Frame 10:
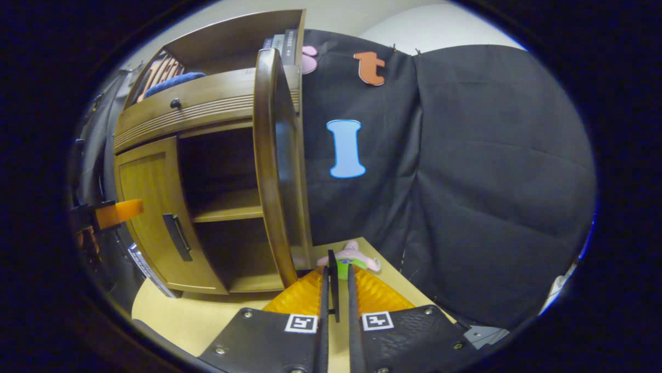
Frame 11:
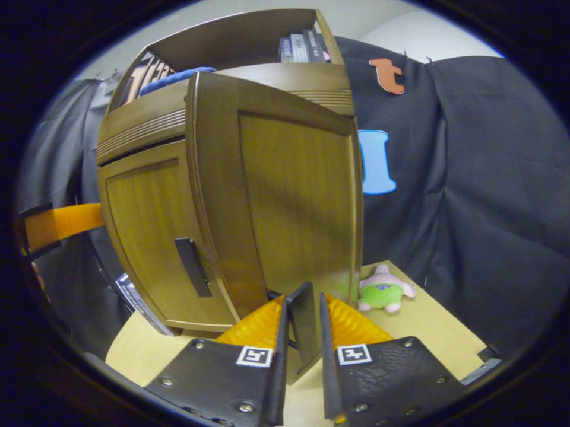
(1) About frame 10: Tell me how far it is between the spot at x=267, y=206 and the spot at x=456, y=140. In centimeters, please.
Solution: 73.0 cm
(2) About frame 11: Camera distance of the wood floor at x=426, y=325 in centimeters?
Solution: 28.0 cm.
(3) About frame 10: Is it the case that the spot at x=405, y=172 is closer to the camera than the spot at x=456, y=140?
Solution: no
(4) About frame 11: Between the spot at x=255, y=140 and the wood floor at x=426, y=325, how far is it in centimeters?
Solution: approx 52.9 cm
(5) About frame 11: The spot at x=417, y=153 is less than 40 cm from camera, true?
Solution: no
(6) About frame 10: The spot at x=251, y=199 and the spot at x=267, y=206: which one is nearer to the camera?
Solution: Pretty sure it's the spot at x=267, y=206.
